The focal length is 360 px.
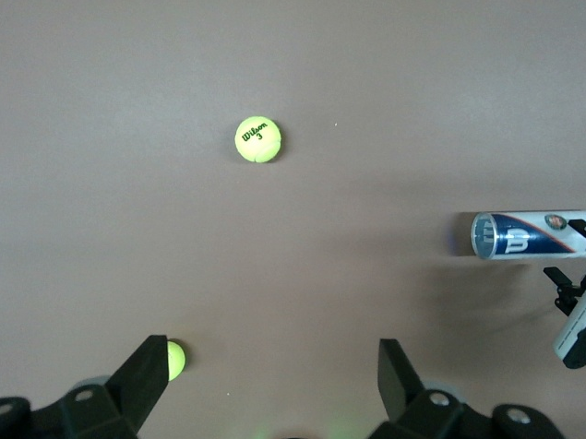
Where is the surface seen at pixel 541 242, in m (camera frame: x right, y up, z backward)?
(0.340, -0.031, -0.481)

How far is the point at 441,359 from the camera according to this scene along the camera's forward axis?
2.118ft

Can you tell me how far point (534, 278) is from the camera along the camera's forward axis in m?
0.61

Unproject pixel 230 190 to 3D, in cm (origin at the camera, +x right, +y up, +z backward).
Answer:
(-10.4, 4.8, -59.8)

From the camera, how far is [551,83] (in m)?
0.54

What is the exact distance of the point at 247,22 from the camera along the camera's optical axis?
54.4cm

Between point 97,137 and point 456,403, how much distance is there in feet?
2.10

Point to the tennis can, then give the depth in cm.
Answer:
(529, 234), 48.1 cm

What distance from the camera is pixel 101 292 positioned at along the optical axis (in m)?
0.65

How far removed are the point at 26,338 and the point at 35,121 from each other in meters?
0.40

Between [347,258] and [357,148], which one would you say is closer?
[357,148]

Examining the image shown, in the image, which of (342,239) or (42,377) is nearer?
(342,239)

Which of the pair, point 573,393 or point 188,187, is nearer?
point 188,187

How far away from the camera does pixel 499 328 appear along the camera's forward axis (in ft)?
2.06

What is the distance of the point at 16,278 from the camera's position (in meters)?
0.65

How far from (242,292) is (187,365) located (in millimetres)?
185

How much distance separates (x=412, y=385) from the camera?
0.11 m

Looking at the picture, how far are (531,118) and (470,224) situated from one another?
18.8 cm
